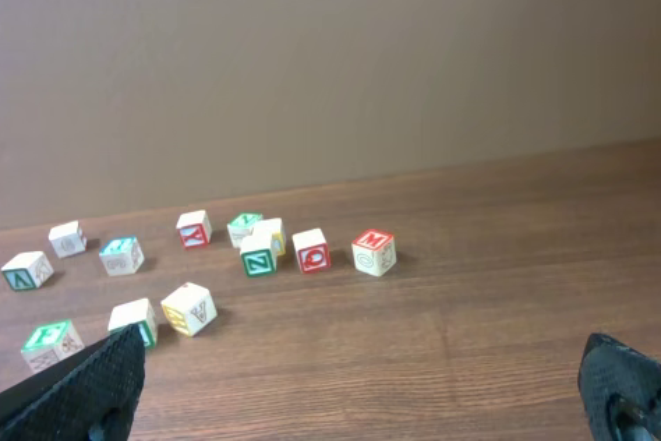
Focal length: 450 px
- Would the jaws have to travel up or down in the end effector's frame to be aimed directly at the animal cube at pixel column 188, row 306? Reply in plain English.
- To aim directly at the animal cube at pixel column 188, row 306, the end effector must shift, in its own frame, down.
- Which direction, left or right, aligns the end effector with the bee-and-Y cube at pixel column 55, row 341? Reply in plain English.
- To center on the bee-and-Y cube at pixel column 55, row 341, the arm must translate left.
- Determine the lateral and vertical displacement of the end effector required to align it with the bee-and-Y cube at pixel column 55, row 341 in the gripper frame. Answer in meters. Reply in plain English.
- The sideways and vertical offset from the gripper's axis to the bee-and-Y cube at pixel column 55, row 341 is 0.25 meters left and 0.19 meters down.
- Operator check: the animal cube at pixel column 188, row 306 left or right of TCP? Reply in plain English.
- The animal cube at pixel column 188, row 306 lies to the gripper's left.
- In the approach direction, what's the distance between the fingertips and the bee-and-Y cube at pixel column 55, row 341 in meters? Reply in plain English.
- The along-axis distance from the fingertips to the bee-and-Y cube at pixel column 55, row 341 works out to 0.20 meters.
